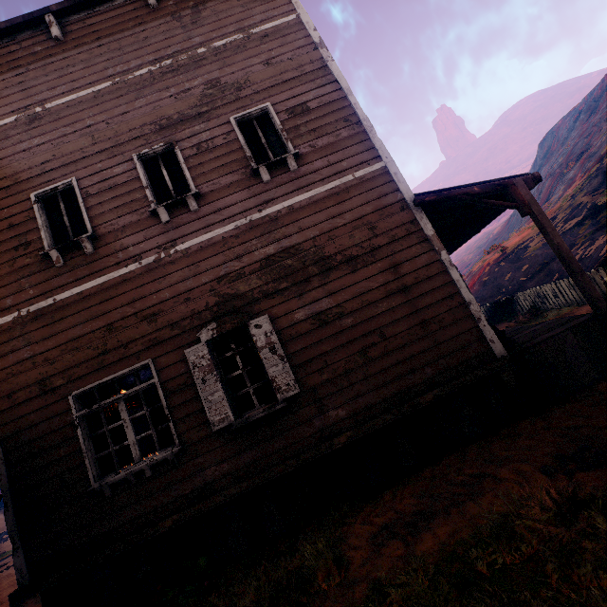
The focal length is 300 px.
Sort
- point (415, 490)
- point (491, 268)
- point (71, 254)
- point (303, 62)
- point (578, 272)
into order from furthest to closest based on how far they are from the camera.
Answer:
1. point (491, 268)
2. point (303, 62)
3. point (71, 254)
4. point (578, 272)
5. point (415, 490)

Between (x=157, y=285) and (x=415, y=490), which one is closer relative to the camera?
(x=415, y=490)

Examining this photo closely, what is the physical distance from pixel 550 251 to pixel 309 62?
17842 mm

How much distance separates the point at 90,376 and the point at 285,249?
387cm

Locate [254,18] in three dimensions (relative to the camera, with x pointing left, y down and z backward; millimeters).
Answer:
(1054, -6148, -6547)

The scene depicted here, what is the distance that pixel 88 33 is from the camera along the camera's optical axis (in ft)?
21.4

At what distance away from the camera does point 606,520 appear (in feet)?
7.52

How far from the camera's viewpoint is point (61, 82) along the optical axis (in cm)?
625

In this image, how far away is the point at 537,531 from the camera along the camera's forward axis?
7.95 ft

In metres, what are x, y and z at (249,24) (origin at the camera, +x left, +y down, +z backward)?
(1.15, -5.98, -6.50)

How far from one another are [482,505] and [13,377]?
23.0ft

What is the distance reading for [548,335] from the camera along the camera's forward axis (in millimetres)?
5160

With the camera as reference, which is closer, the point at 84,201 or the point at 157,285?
the point at 157,285

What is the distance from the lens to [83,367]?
5023 millimetres

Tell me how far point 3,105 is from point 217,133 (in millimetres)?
4466

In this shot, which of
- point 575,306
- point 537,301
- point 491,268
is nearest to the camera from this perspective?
point 575,306

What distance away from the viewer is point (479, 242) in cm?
7144

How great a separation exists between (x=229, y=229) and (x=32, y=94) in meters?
5.15

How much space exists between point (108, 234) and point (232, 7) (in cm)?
569

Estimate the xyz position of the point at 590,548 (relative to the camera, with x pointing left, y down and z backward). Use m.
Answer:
(-2.06, 1.76, -2.18)

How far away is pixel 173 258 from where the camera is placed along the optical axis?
5.40m

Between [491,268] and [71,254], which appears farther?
[491,268]

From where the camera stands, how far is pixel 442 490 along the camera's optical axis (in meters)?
3.84
